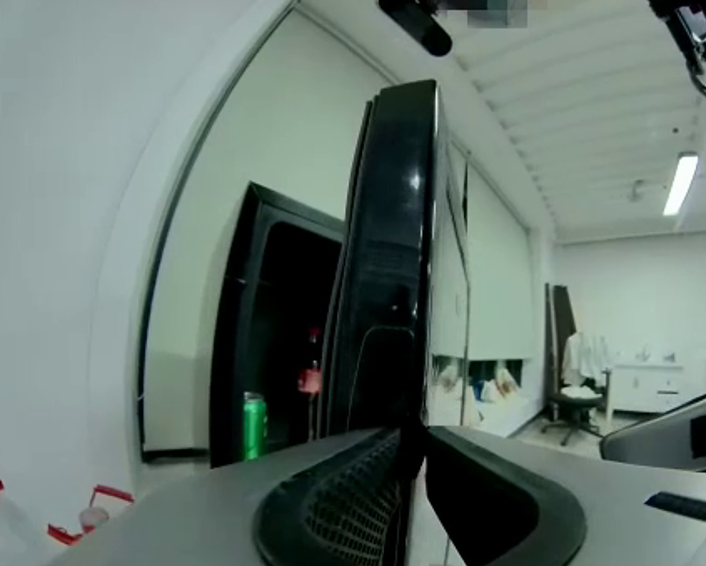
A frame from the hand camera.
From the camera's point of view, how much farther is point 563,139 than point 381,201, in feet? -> 6.2
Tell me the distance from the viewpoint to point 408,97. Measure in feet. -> 0.4
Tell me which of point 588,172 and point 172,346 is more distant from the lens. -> point 588,172
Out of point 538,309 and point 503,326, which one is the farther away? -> point 538,309
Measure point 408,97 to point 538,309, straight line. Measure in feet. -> 12.8
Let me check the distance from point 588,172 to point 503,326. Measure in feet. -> 8.0
